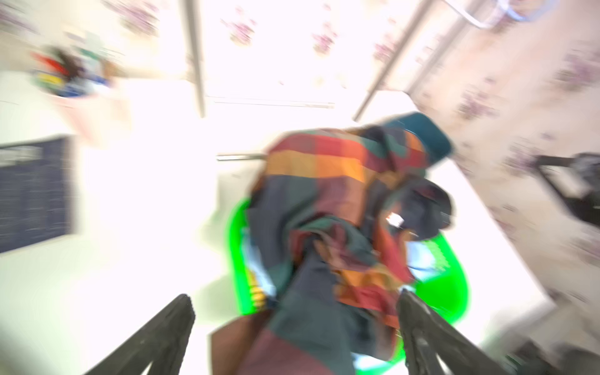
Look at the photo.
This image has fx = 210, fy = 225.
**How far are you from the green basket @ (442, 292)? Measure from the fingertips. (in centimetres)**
approx. 40.3 centimeters

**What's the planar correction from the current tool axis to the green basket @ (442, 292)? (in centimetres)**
26.1 centimeters to the right / 24.2 centimeters down

